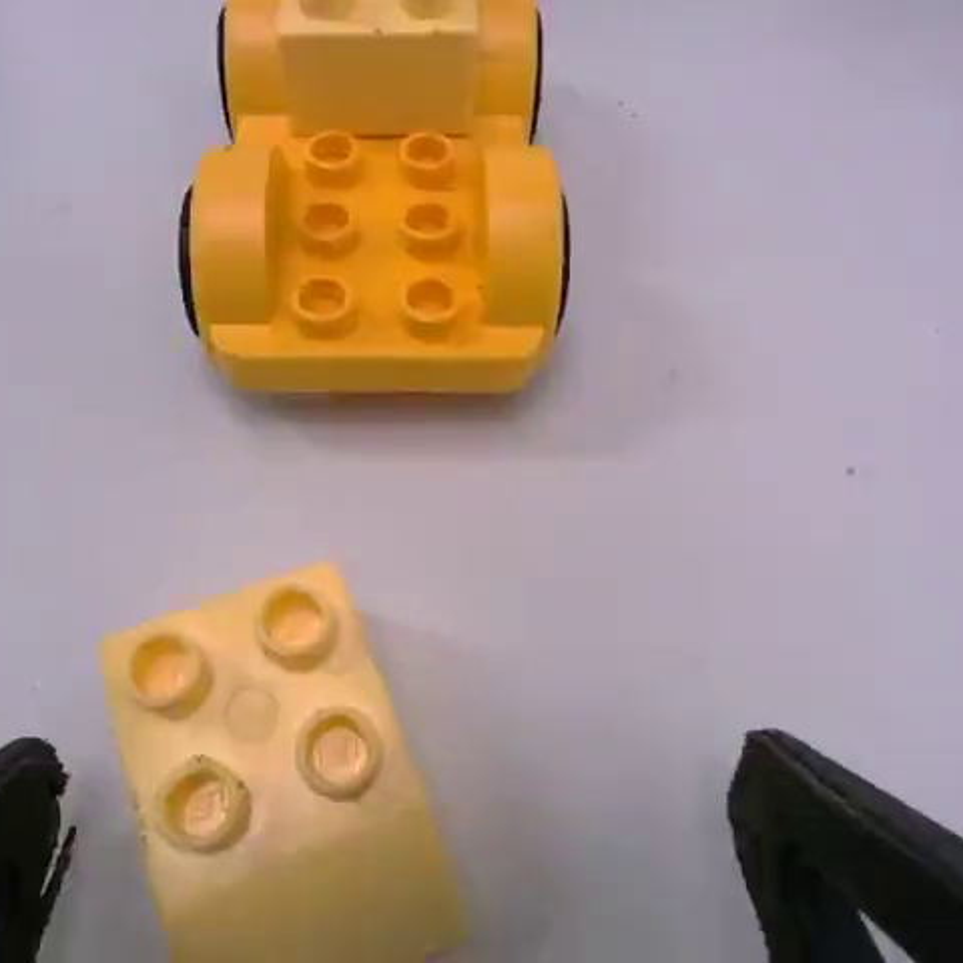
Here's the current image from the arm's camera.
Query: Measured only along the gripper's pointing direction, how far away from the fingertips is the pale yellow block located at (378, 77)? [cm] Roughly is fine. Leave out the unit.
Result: 8
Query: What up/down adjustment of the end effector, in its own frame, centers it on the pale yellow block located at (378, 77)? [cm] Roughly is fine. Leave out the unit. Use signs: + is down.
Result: -8
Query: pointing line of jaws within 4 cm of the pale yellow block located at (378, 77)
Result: nope
